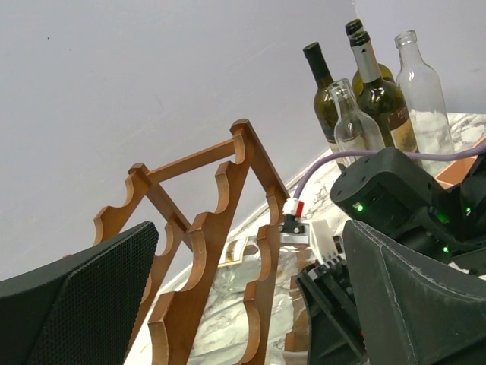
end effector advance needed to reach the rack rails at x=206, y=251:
7 cm
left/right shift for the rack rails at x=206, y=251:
left: 5 cm
